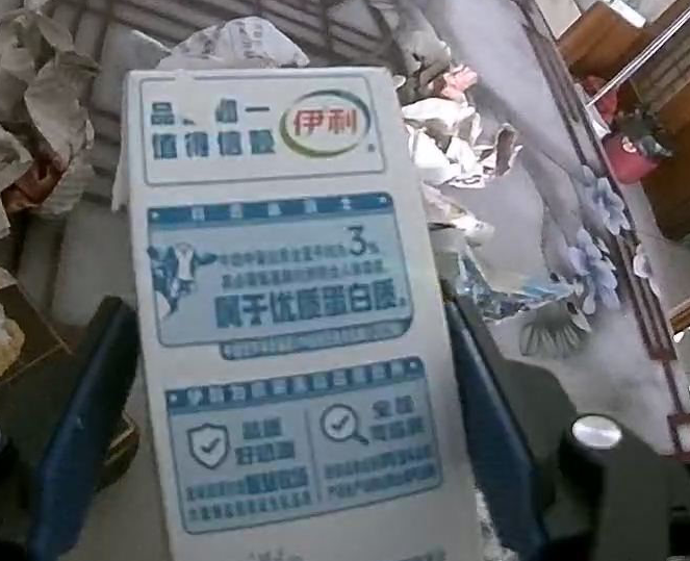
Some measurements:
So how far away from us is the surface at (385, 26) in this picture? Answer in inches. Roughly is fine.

17 in.

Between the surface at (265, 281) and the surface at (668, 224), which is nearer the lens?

The surface at (265, 281).

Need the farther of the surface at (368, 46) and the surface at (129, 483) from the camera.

The surface at (368, 46) is further.

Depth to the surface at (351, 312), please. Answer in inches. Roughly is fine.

The surface at (351, 312) sits about 4 in away.

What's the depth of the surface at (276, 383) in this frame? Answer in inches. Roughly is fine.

That's 4 in.

